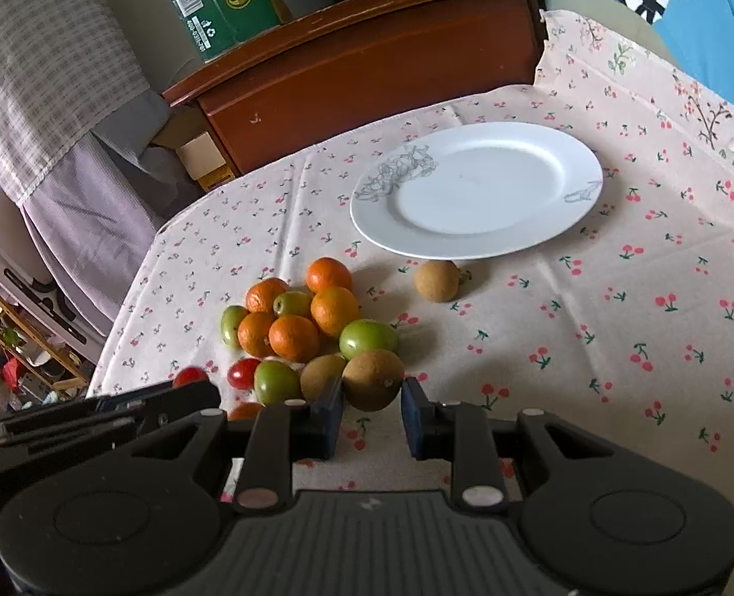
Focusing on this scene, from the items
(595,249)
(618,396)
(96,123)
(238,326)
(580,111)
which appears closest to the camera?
(618,396)

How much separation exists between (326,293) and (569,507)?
0.640 ft

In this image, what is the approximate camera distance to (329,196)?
0.373 m

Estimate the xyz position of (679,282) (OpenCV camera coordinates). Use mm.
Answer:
(184, -9, 169)

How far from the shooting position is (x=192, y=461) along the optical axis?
0.065 metres

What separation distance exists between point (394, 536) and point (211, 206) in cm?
50.2

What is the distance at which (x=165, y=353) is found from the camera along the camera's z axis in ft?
1.002

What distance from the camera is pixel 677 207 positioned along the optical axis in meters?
0.204

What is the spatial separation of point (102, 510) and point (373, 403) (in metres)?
0.105

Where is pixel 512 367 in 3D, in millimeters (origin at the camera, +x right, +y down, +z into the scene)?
(75, 36, 186)

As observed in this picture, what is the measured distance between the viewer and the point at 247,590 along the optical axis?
3.6cm

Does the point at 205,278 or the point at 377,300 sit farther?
the point at 205,278

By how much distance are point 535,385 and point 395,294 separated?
4.42 inches

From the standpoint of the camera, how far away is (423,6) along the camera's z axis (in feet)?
1.100

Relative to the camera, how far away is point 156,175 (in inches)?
22.99

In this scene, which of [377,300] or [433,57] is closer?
[377,300]

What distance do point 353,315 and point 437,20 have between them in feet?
1.184

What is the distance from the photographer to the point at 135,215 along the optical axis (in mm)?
582

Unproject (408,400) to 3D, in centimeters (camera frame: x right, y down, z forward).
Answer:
(1.4, 3.3, 12.0)

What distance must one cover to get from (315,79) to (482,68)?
20.4 cm

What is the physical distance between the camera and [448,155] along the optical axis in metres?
0.340

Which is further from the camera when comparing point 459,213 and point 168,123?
point 168,123

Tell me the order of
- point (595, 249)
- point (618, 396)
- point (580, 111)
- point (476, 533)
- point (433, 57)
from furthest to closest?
point (433, 57)
point (580, 111)
point (595, 249)
point (618, 396)
point (476, 533)
